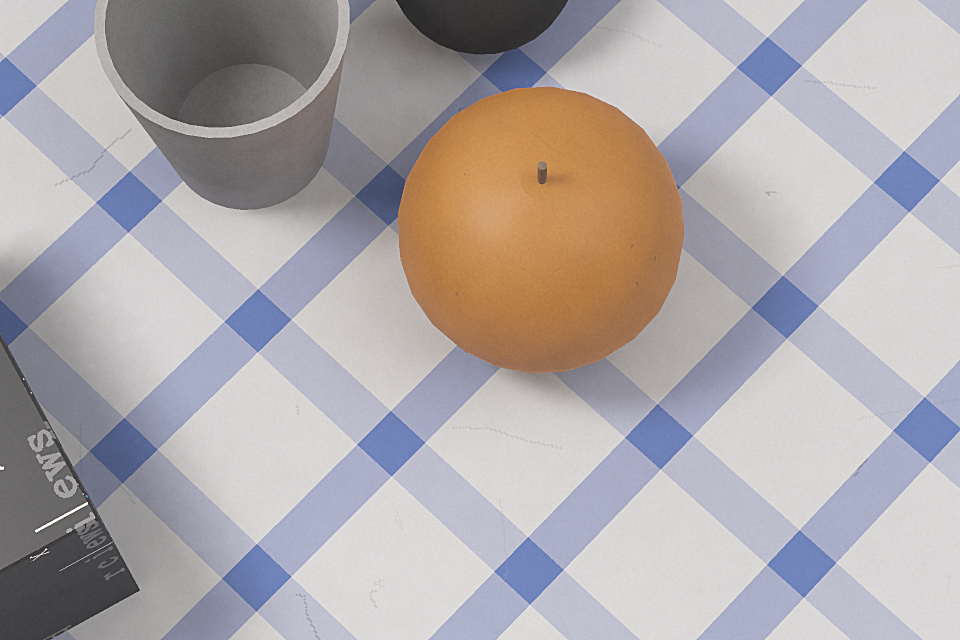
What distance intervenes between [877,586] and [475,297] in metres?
0.144

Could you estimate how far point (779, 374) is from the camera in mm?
772

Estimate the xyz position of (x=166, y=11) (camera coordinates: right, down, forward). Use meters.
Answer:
(-0.090, -0.089, 0.763)

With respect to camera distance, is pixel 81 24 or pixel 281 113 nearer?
pixel 281 113

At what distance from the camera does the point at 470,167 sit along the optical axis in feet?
2.359

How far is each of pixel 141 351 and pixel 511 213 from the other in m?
0.131

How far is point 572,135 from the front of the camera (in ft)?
2.362

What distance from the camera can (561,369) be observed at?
2.428 ft

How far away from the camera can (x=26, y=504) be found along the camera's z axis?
26.81 inches

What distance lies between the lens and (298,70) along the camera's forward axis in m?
0.795

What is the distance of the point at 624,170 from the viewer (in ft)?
2.362

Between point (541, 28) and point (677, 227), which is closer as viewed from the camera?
point (677, 227)

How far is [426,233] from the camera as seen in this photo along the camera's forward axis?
2.375 ft

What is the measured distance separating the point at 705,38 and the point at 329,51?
0.124 metres

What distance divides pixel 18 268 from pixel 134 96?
0.303ft

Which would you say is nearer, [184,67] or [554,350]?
[554,350]

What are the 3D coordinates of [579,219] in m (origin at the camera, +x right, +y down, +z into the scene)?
(0.027, -0.027, 0.711)
